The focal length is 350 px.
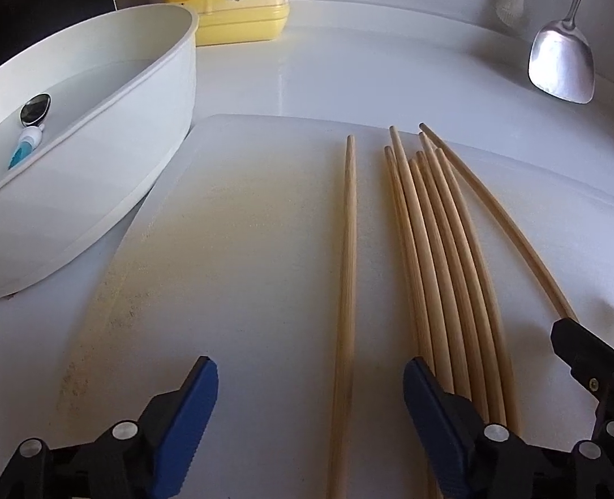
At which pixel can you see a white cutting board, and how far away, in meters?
[226, 248], 0.154 meters

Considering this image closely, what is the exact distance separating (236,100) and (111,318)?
7.27 inches

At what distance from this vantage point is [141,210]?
16.8cm

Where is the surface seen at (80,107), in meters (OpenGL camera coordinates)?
(-0.184, 0.119, -0.223)

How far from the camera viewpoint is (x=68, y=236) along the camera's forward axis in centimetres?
14.0

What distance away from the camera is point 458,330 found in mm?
126

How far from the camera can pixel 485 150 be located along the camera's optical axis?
20.7 centimetres

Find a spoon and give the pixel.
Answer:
(30,119)

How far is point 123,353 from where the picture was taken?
0.406 feet

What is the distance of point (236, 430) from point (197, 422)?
27 millimetres

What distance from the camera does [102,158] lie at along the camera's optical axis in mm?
131

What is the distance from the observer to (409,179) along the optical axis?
173mm

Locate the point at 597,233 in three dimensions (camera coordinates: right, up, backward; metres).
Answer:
(0.187, 0.015, -0.166)

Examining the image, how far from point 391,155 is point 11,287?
224 mm

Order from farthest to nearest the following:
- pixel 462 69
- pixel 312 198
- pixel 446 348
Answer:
pixel 462 69 > pixel 312 198 > pixel 446 348

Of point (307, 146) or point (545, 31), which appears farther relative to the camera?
point (545, 31)

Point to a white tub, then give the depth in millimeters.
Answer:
[45, 192], 113 millimeters

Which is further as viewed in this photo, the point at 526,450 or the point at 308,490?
the point at 308,490

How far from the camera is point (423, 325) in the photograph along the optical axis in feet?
0.42

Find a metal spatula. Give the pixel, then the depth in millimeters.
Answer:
(563, 61), 262 millimeters

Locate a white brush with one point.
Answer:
(515, 5)

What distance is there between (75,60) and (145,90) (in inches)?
9.48
